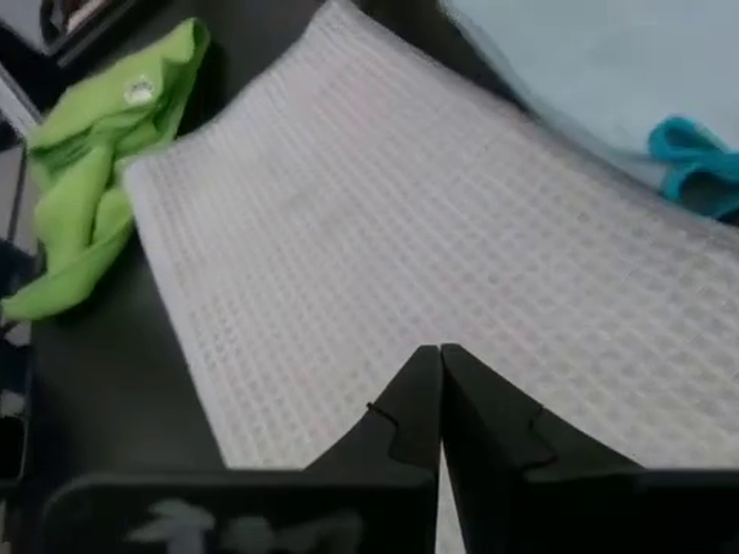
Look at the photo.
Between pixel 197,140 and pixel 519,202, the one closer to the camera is pixel 519,202.
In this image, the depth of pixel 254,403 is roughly 9.2 inches.
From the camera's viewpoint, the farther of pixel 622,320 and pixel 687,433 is pixel 622,320.
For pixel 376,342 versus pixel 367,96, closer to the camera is pixel 376,342.
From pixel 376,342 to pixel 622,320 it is 3.8 inches.
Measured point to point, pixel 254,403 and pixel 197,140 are 8.5 inches apart.
